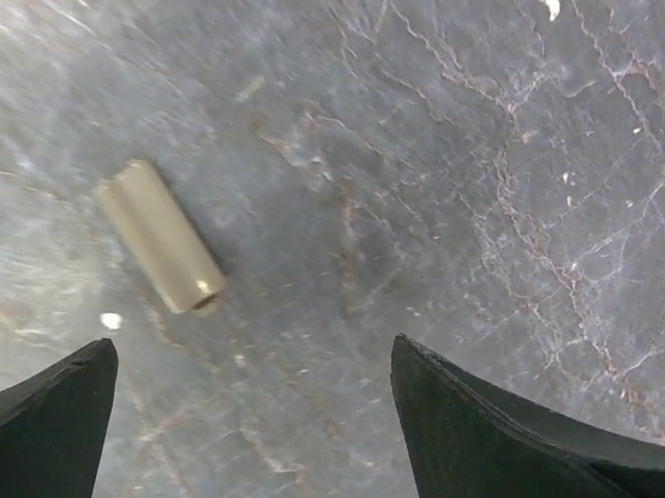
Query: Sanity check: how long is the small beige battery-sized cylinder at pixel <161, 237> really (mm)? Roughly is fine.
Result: 58mm.
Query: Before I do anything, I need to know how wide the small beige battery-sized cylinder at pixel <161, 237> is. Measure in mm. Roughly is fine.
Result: 24mm.
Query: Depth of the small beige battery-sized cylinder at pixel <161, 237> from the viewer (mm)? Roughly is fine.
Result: 192mm.
